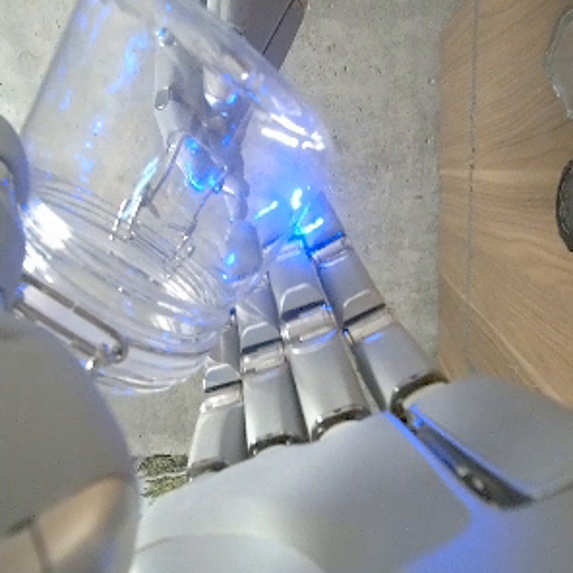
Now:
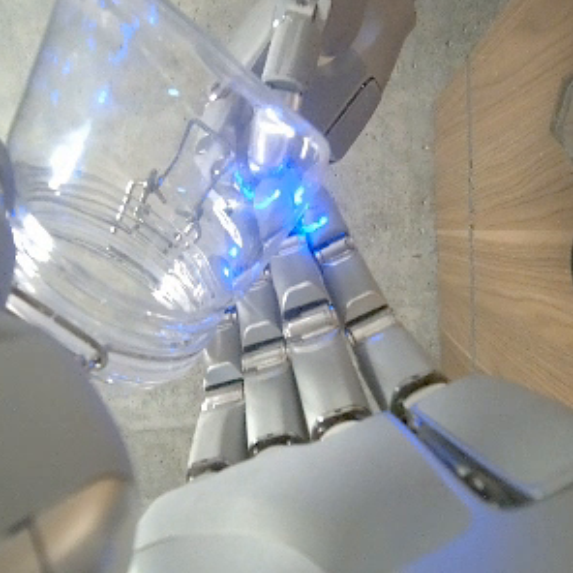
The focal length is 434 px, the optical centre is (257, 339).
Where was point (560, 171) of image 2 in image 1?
[555, 108]
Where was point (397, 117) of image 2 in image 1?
[403, 48]
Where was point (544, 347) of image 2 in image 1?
[531, 287]
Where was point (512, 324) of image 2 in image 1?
[503, 265]
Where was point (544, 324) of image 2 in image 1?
[532, 264]
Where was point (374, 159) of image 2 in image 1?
[377, 95]
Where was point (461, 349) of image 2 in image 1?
[457, 291]
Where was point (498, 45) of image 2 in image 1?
out of view
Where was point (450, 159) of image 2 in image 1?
[454, 94]
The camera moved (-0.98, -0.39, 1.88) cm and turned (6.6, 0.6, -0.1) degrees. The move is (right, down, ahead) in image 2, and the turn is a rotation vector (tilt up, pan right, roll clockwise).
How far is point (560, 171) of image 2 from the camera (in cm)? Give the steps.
Same point in image 1: (555, 108)
Lens distortion: small, but non-square pixels can throw off triangulation
Estimated depth ≈ 36.7 cm
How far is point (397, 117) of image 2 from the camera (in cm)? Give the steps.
Same point in image 1: (403, 48)
Lens distortion: small, but non-square pixels can throw off triangulation
Estimated depth ≈ 81.3 cm
